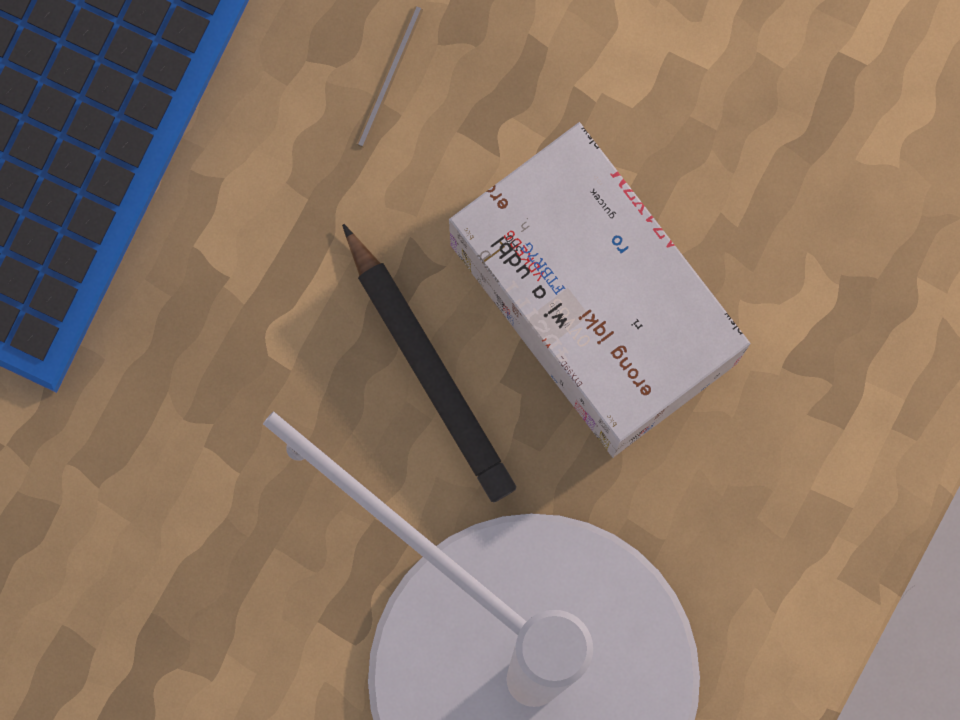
Input: The box @ (596,289) closer than 0.93 meters to the lens?
Output: no
Input: the depth at point (305,413)? Give it in m. Leave out the unit.
Output: 1.45
Input: How far does the camera sit from the marker @ (431,371)? Give it in m. Leave out the unit.
Output: 1.44
Input: Distance from the box @ (596,289) to the marker @ (431,371)? Give it in m. Leave out the unit.
Output: 0.10
Input: Work out how far point (650,630) is from the camera's viewpoint. Give it in m. Leave out the unit.
Output: 1.42
